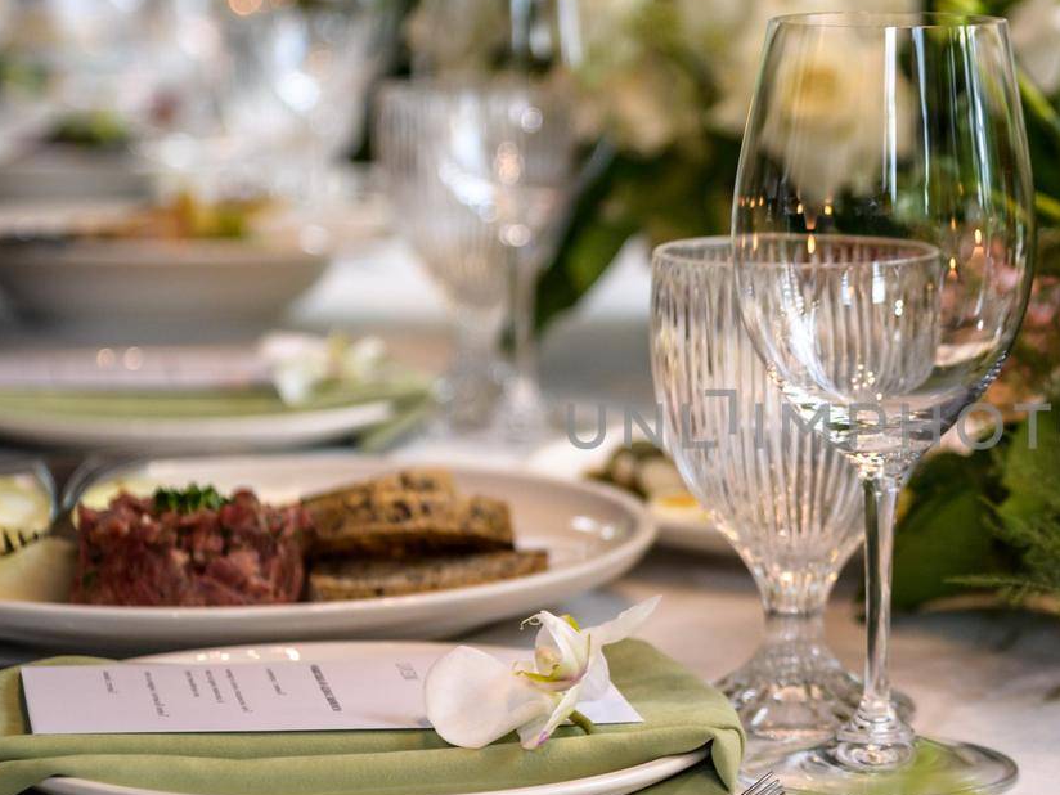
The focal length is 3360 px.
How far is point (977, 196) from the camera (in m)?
0.898
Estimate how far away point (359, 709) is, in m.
0.926
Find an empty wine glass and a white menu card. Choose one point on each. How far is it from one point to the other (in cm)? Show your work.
Empty wine glass: at (888, 299), depth ≈ 90.3 cm
White menu card: at (251, 694), depth ≈ 93.6 cm
Gap across the image ≈ 20.8 cm
Depth gap = 93.6 - 90.3 = 3.3 cm
Straight-line distance = √(gap across the image² + depth gap²) = √(20.8² + 3.3²) = 21.1 cm
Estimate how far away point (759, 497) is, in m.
1.004
